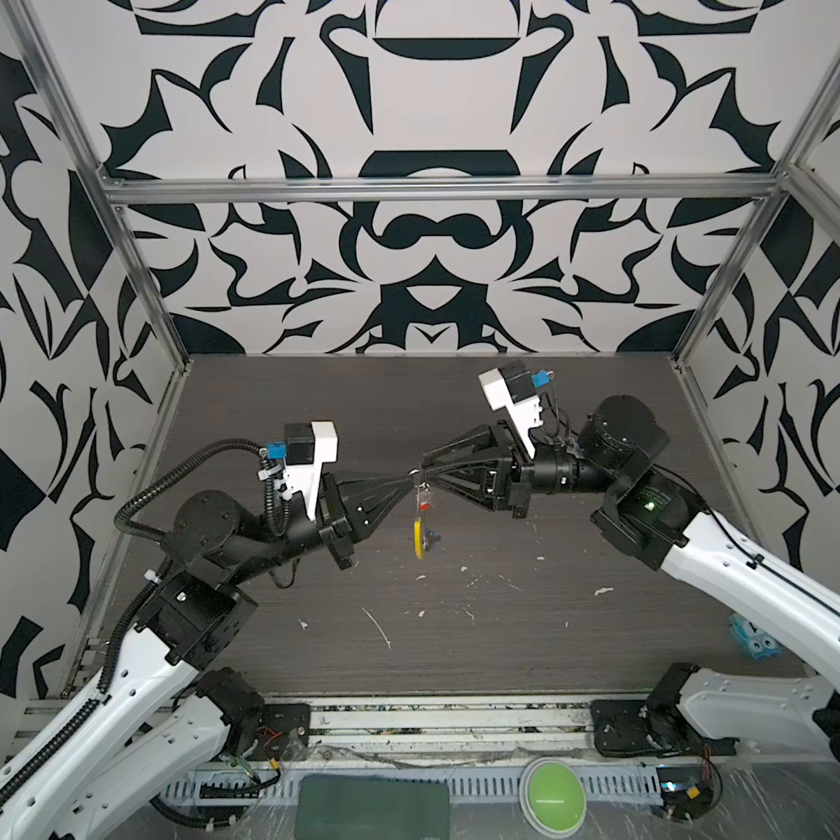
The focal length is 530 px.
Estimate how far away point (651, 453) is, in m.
0.469
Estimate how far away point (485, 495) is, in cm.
53.2
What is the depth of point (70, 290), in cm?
89.7
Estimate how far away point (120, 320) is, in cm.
103.7
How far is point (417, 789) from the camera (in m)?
0.709
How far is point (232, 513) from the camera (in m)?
0.457
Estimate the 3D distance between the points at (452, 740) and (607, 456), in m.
0.510
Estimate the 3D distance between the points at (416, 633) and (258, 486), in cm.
48.9
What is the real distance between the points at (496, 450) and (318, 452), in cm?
17.3
